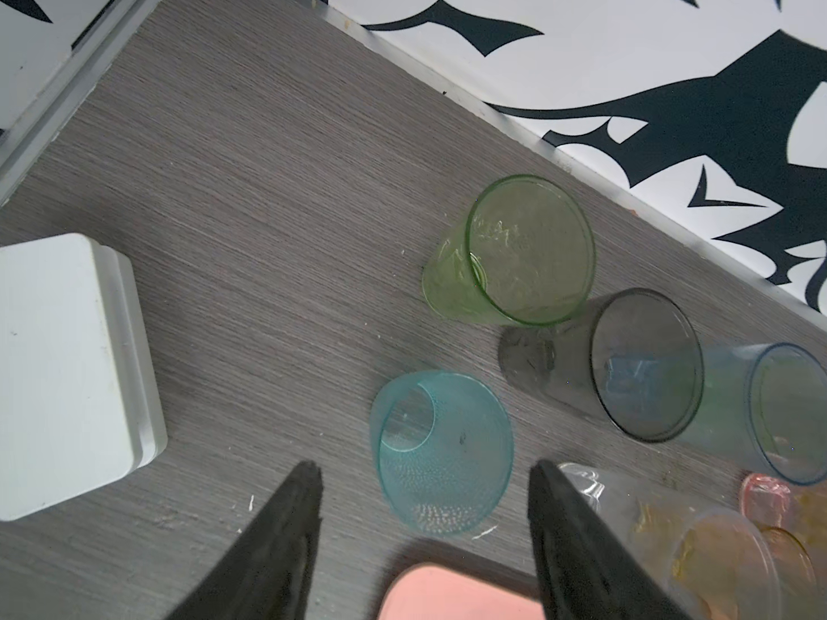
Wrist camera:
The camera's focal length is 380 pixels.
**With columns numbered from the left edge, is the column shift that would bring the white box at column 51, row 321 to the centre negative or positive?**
positive

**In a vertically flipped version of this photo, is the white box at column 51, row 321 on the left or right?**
left

